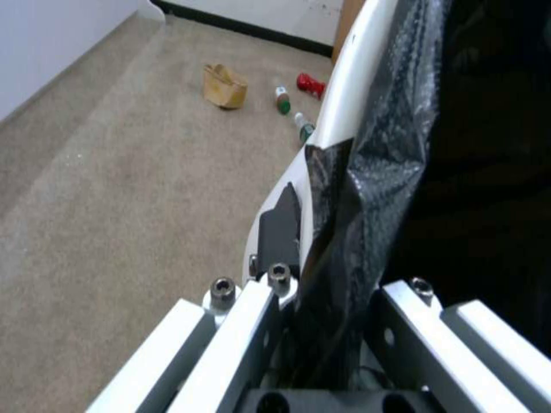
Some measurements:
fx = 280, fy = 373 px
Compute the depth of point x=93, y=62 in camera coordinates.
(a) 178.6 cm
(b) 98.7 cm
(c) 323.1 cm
(b)
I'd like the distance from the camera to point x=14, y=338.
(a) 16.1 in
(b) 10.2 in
(a)
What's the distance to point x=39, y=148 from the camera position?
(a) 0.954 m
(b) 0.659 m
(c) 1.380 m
(b)
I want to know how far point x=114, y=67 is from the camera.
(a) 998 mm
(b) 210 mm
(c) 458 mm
(a)
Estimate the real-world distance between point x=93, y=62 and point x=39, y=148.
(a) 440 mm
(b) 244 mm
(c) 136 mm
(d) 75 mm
(a)
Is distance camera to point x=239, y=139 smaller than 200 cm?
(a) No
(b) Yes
(b)
